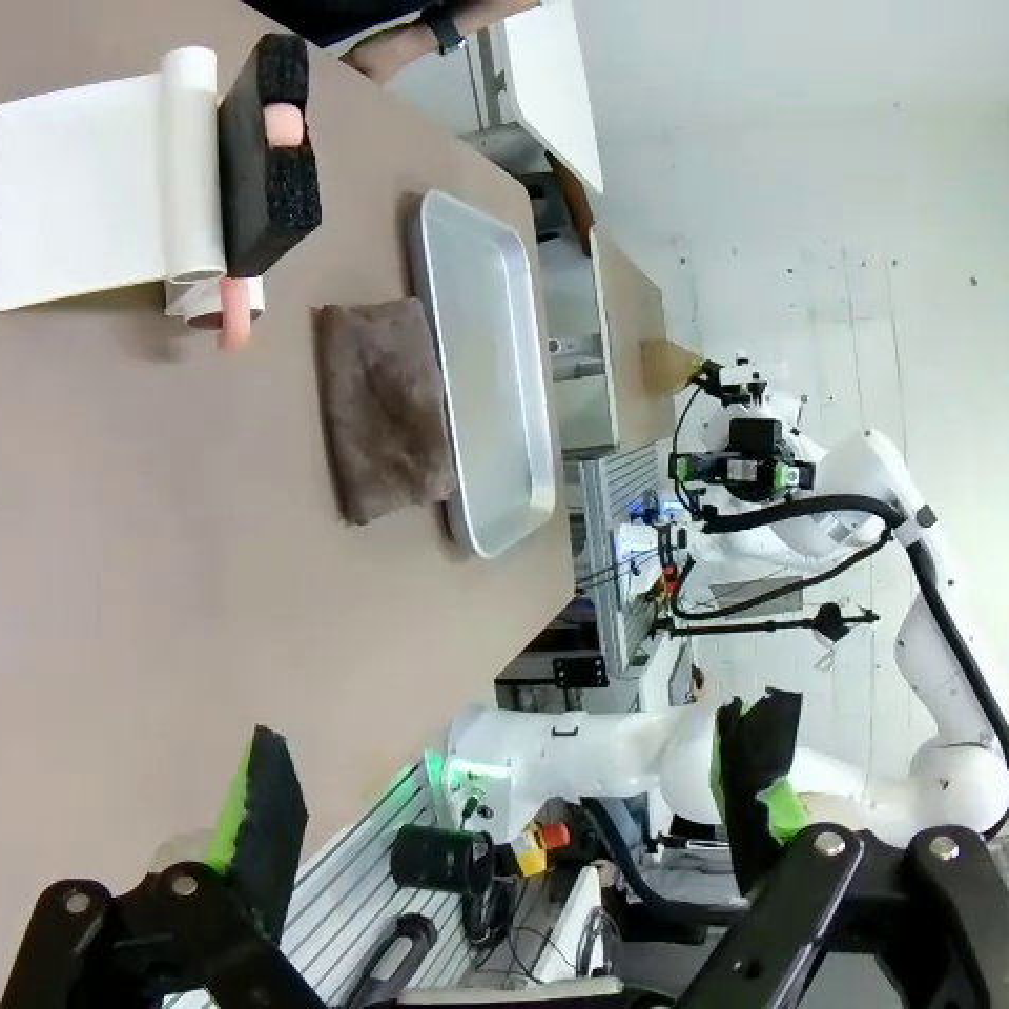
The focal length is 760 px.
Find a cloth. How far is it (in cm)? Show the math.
Location: (383, 398)
Edge pixels: (369, 308), (398, 508)
Span in the image = √((398 − 369)² + (508 − 308)²) = 202 px
True span ≈ 15.9 cm
Distance from the camera = focal length × true span ÷ span in the image = 760 × 15.9 ÷ 202 = 59.8 cm
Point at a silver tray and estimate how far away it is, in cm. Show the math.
Location: (471, 263)
Edge pixels: (461, 203), (513, 546)
Span in the image = √((513 − 461)² + (546 − 203)²) = 347 px
True span ≈ 37.4 cm
Distance from the camera = focal length × true span ÷ span in the image = 760 × 37.4 ÷ 347 = 81.9 cm
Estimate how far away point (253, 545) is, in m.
0.45
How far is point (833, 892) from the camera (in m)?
0.09
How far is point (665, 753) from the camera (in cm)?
91.6
